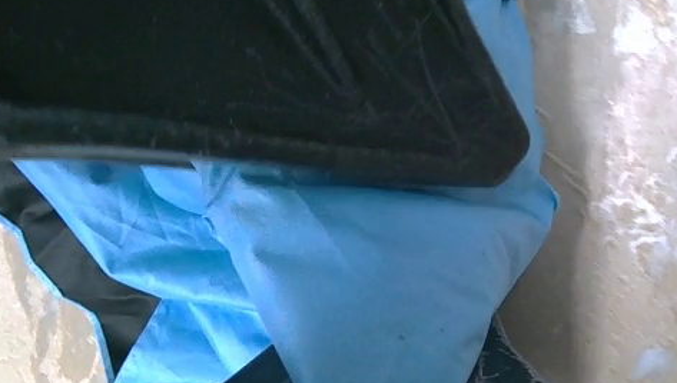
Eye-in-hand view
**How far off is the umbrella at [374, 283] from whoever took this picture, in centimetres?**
9.7

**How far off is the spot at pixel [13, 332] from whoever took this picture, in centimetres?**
25.1

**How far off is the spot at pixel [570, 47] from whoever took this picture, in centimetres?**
14.0

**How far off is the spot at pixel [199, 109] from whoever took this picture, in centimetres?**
7.3

